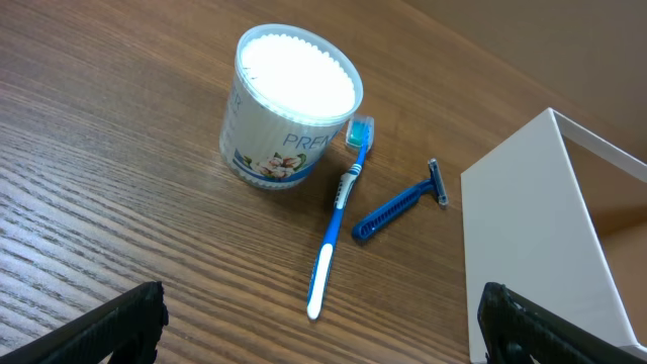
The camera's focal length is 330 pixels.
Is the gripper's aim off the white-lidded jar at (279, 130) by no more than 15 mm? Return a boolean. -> false
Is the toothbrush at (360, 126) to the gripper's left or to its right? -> right
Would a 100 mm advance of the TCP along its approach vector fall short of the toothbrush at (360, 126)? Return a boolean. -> true
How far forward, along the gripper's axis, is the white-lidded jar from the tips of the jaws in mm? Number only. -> 111
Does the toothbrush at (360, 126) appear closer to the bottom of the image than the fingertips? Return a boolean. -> false
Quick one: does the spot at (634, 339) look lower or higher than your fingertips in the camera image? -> lower
